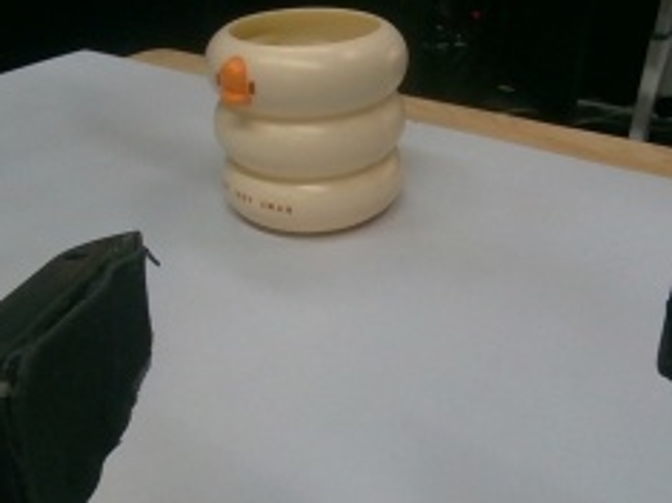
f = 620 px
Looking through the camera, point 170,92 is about 531 mm away.
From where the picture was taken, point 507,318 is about 270 mm away.
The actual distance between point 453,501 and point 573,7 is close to 1672 mm.
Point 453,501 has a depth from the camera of 198 mm.
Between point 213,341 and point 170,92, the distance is 331 mm.
